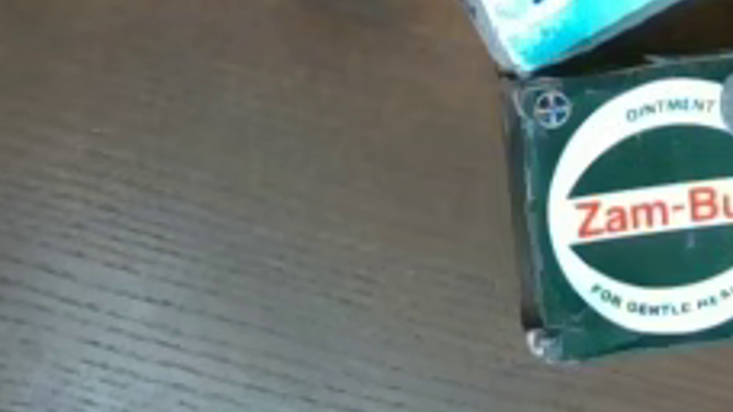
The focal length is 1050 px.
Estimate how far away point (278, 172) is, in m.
0.24
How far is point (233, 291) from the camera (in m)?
0.25
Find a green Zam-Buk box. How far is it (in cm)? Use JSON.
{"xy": [660, 156], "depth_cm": 22.2}
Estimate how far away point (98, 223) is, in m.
0.24
